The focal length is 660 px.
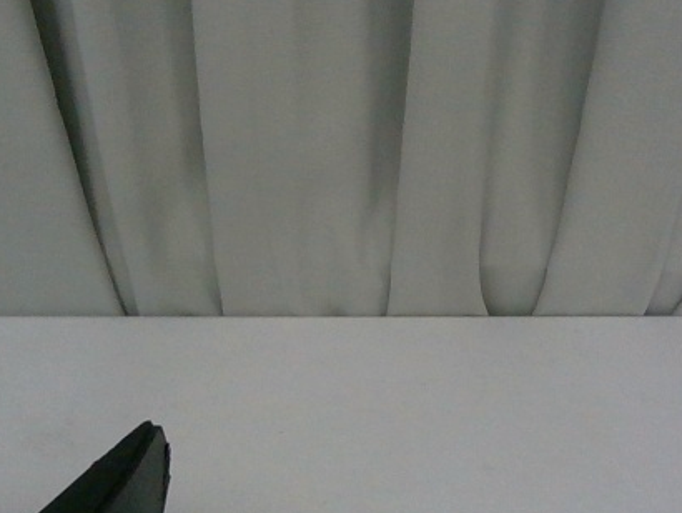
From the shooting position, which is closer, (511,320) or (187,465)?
(187,465)

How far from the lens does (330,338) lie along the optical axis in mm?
568

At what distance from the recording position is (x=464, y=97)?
1.485 feet

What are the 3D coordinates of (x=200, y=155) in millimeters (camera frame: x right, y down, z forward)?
(-106, -76, 504)

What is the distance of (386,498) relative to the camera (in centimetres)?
41.4

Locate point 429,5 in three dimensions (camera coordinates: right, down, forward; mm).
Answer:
(56, -157, 418)

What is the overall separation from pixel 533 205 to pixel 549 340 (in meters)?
0.125

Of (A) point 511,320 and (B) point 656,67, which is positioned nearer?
(B) point 656,67

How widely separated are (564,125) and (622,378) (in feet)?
0.672

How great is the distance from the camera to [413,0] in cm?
43.7

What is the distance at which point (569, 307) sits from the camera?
56.8 cm

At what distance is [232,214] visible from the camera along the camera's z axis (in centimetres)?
51.7

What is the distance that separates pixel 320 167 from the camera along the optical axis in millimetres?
497

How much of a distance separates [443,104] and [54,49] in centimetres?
27.2

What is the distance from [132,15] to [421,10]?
19.1 centimetres

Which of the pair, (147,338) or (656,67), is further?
(147,338)

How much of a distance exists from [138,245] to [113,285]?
6.7 cm

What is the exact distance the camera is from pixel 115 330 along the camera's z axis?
582 millimetres

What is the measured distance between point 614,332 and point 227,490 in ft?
1.161

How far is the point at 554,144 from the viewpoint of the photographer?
0.484 meters

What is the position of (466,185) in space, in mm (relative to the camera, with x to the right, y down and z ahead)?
(93, -52, 494)
